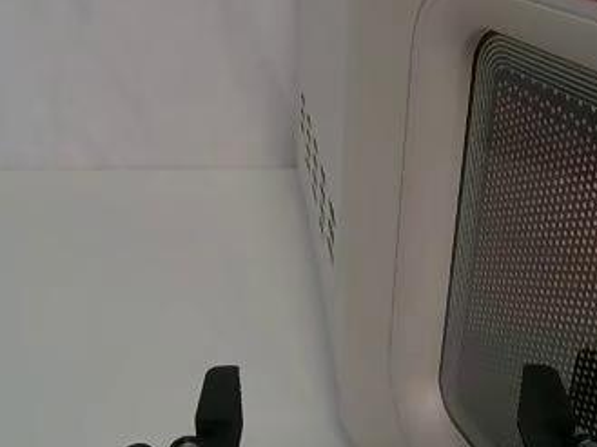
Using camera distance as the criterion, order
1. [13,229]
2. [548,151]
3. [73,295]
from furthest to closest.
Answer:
[13,229] > [73,295] > [548,151]

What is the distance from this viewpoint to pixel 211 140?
1.838 feet

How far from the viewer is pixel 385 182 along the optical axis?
0.233m

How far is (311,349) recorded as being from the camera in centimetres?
38.2

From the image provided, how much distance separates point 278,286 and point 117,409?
0.400ft

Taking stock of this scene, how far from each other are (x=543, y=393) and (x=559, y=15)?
0.281 ft

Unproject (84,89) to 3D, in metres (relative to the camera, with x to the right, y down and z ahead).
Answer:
(-0.158, -0.099, 0.534)

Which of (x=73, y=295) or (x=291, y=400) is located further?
(x=73, y=295)

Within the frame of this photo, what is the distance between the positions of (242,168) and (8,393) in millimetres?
265

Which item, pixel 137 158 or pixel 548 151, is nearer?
pixel 548 151

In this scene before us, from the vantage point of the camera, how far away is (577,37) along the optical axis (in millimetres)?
142

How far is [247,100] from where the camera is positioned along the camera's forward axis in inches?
21.47

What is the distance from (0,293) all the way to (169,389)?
0.423 feet

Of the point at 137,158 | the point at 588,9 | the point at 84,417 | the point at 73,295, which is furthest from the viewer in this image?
the point at 137,158

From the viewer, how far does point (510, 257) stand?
0.195 m

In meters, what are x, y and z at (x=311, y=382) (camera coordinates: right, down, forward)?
(0.007, 0.077, 0.361)

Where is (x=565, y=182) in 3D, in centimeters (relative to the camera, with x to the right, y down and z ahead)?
(6.3, -1.0, 16.6)

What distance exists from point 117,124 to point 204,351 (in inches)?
9.31

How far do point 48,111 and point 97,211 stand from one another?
0.098 metres

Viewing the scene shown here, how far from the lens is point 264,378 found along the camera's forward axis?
36.3 centimetres

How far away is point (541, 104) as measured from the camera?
0.553 feet

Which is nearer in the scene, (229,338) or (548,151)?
(548,151)

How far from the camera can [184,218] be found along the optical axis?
498mm
